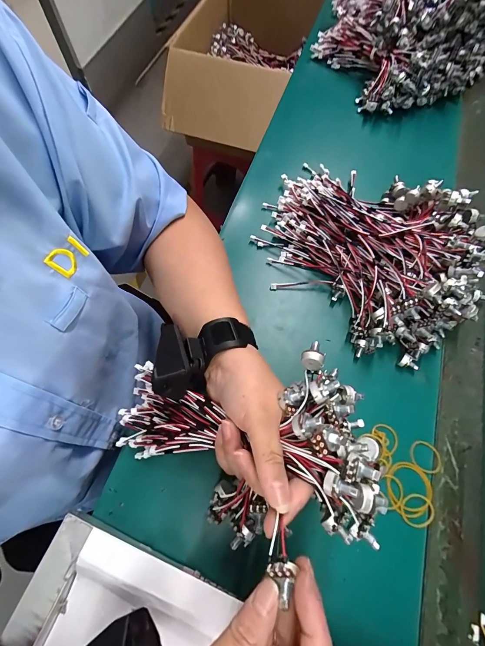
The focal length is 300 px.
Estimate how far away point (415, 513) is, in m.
0.29
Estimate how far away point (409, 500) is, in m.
0.29
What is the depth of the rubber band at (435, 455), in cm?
30.8
